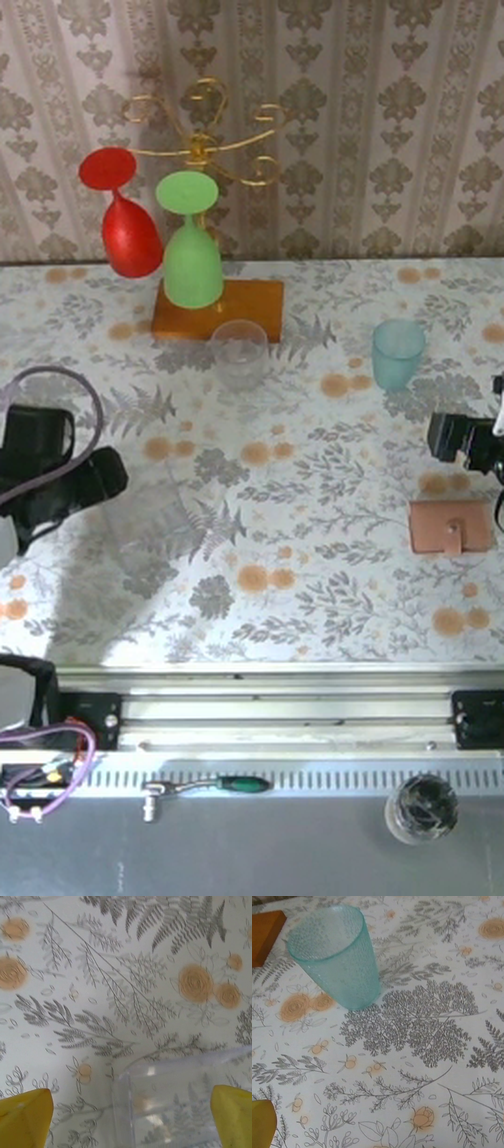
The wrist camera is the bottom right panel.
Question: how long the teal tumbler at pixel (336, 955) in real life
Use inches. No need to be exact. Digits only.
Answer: 4

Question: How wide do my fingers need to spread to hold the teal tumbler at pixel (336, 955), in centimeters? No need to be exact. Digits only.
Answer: 7

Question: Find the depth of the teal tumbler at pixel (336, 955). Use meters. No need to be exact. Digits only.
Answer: 0.19

